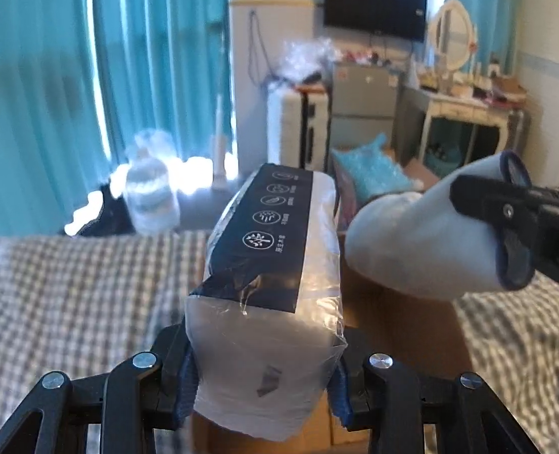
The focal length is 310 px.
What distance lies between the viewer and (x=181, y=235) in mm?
410

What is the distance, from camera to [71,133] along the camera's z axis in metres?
1.368

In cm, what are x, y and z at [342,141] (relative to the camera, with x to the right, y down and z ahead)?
(34.9, -46.7, 164.8)

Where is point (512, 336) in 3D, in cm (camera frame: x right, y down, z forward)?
(29.1, 13.5, 28.9)

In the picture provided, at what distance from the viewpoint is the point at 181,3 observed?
1461 millimetres

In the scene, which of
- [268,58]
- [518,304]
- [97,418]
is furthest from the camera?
[268,58]

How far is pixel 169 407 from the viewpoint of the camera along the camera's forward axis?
64 millimetres

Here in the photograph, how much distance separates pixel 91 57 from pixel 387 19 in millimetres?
1836

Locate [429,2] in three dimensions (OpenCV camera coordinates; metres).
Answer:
(1.021, -1.469, 1.488)

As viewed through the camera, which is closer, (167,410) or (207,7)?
(167,410)

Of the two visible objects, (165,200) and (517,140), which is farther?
(517,140)

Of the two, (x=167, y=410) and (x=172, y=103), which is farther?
(x=172, y=103)

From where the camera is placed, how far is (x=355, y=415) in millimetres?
65

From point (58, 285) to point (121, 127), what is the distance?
1.808m

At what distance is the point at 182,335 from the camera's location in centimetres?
9.0

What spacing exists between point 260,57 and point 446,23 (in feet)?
4.189

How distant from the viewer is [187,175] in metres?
1.957

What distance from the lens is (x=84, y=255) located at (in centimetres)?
37.3

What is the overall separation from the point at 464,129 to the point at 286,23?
1479 mm

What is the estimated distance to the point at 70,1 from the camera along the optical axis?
1098 mm

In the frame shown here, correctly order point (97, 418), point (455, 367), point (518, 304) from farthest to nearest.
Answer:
point (518, 304)
point (455, 367)
point (97, 418)

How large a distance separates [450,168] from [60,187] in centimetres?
224.1

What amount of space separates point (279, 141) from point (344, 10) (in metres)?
0.915
